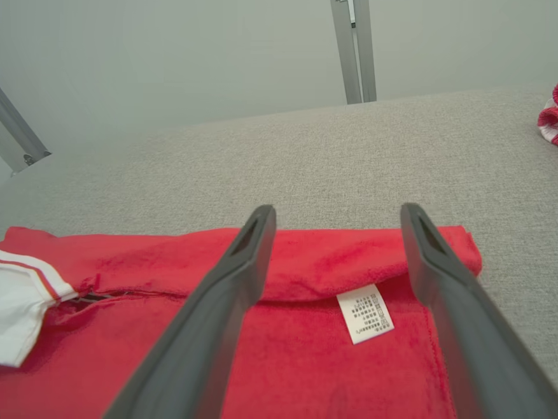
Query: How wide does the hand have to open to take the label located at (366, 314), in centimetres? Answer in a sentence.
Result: The width of the label located at (366, 314) is 2.6 cm.
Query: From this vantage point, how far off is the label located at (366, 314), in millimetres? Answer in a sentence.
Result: The label located at (366, 314) appears at a camera distance of 188 mm.
